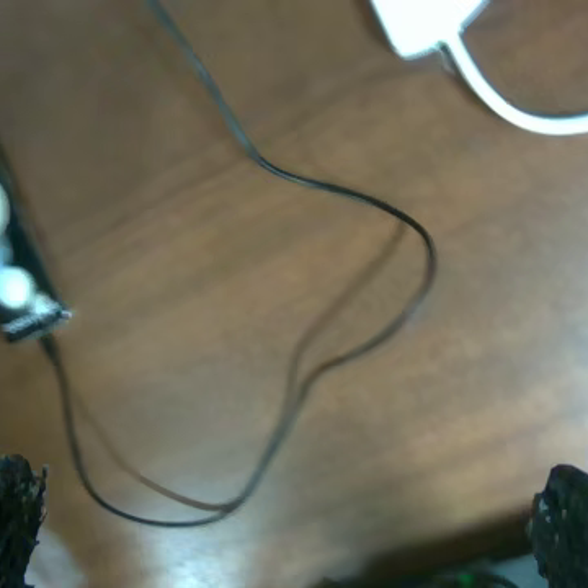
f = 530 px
Question: Say whether I should move up or down, in my camera's view, to point at the plug at 422,23.
Answer: up

Question: State the lateral offset of the plug at 422,23 with respect to the gripper tips. I need it in m. Just the number. Positive means right.
Answer: 0.08

Question: How far must the end effector move forward until its tips are level with the plug at 422,23? I need it in m. Just the number.
Answer: 0.29

